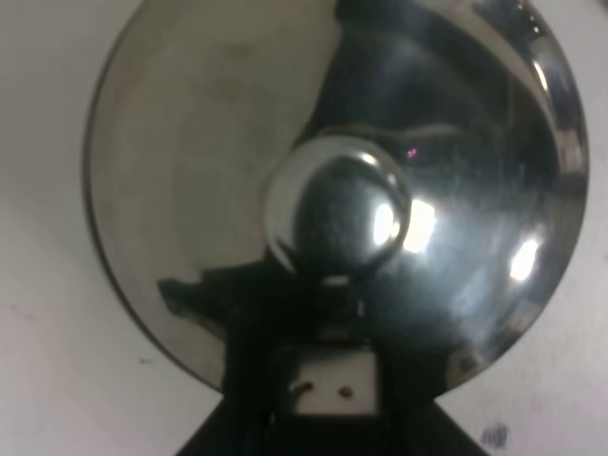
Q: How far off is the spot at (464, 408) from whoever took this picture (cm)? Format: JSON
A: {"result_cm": 19.2}
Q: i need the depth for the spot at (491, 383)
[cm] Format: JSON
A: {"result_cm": 18.9}
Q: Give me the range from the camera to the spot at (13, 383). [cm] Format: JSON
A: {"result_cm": 21.1}
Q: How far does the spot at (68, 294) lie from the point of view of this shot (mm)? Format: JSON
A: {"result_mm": 201}
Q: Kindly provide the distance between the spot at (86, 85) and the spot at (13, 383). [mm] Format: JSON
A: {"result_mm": 111}
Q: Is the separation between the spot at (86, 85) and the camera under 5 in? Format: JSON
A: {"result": false}
